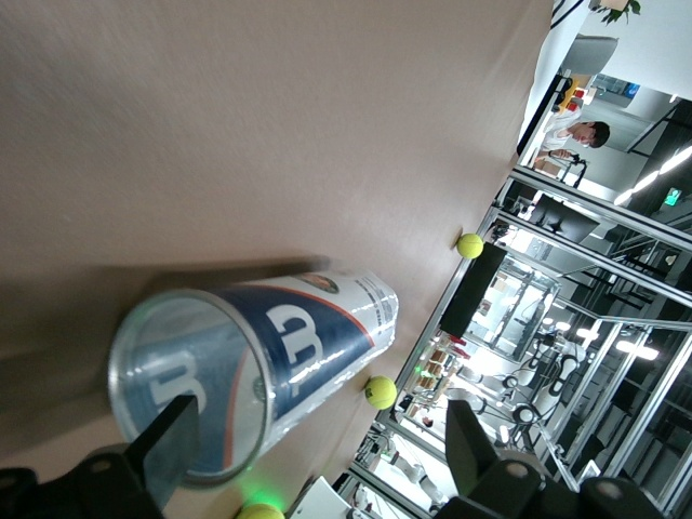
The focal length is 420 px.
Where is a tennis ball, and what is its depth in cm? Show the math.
Location: (381, 389)
Opposite edges: (380, 375), (380, 409)
Span in the image = 409 − 375 = 34 px
Actual span ≈ 6.9 cm
Distance = focal length × actual span ÷ span in the image = 420 × 6.9 ÷ 34 = 85.2 cm
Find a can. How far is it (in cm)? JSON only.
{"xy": [263, 350], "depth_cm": 15.8}
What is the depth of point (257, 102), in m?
0.17
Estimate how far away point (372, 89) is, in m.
0.26
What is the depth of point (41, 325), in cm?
13.3
